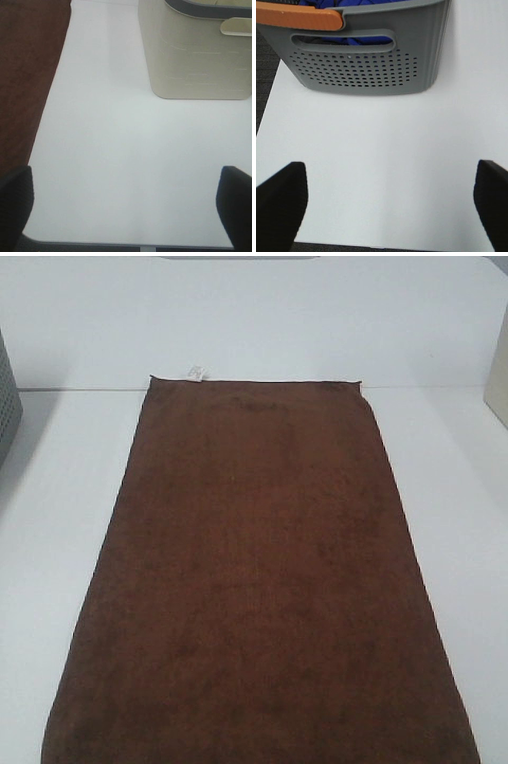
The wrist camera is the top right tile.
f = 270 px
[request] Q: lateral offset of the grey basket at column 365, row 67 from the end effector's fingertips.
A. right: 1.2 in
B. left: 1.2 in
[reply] B.
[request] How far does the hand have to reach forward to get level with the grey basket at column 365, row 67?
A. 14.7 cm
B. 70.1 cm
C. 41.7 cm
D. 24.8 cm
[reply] D.
